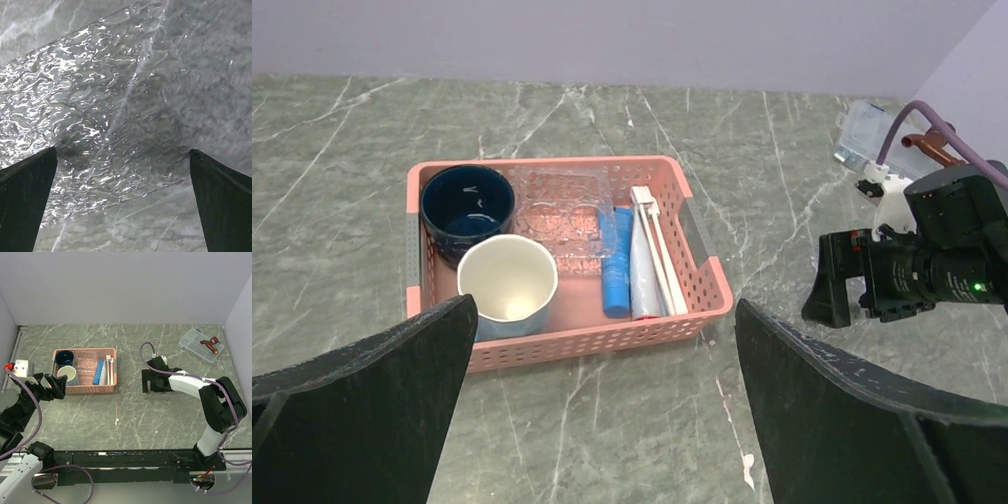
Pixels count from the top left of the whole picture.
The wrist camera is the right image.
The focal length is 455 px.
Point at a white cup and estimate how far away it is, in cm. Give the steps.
Location: (507, 287)
Edges: (502, 234), (514, 337)
Apparent size = sqrt((514 - 502)**2 + (337 - 234)**2) = 104 px
Actual size ~ 9.0 cm
Depth = focal length * actual size / apparent size = 455 * 9.0 / 104 = 39.4 cm
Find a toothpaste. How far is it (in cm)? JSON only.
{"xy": [616, 263], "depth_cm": 50.7}
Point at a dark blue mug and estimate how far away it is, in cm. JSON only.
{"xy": [467, 204], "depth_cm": 48.3}
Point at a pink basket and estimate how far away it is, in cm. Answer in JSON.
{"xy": [709, 275], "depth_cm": 47.2}
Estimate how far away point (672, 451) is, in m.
0.438
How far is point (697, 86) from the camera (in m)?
0.777
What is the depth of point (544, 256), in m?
0.395
